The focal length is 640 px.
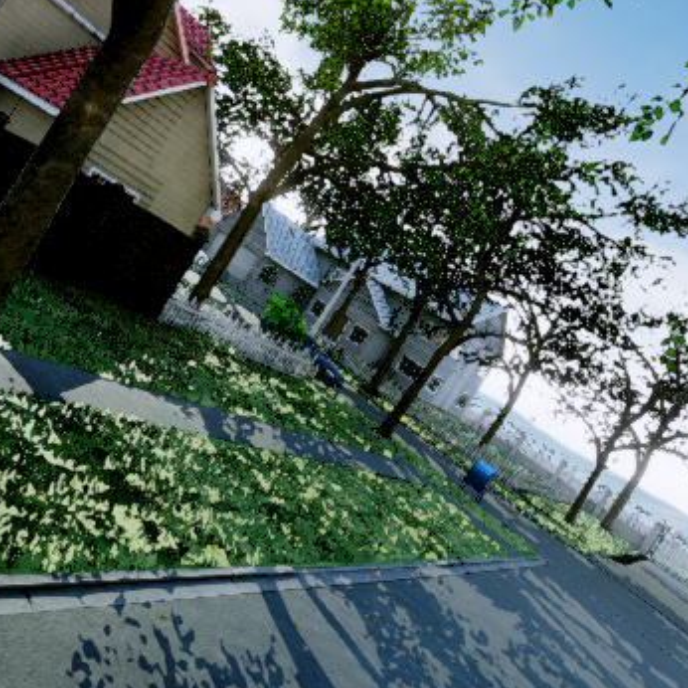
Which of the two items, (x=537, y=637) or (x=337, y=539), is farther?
(x=537, y=637)

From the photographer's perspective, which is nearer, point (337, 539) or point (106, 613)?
point (106, 613)

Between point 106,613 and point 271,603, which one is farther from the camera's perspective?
point 271,603

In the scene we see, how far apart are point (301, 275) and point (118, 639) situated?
45633 mm

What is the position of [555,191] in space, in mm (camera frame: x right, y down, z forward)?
(4561, -3456, 14762)

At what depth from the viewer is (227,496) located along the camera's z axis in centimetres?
909

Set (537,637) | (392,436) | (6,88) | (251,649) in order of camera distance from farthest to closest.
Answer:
(392,436), (6,88), (537,637), (251,649)

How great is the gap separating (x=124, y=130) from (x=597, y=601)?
19.1 m

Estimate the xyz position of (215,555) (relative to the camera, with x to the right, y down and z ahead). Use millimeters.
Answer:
(-1466, 2292, 7302)

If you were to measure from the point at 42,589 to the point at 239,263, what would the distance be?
1715 inches

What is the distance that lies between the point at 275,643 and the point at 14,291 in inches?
291

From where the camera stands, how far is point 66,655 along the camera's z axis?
4.65m

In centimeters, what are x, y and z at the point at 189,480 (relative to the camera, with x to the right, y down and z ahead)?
(-211, 179, 866)

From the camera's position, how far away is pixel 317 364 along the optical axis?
86.0 ft

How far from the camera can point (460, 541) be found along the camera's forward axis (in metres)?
16.4

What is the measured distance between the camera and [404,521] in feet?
47.3

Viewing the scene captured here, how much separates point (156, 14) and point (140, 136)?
1328 cm

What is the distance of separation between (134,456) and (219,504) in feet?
4.76

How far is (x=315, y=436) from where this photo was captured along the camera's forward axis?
16.3m

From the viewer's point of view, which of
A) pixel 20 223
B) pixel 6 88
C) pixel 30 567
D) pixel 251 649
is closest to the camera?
pixel 20 223

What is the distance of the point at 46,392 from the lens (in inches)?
313

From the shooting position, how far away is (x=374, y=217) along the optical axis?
19.4 meters

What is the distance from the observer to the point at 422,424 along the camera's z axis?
37.2 m
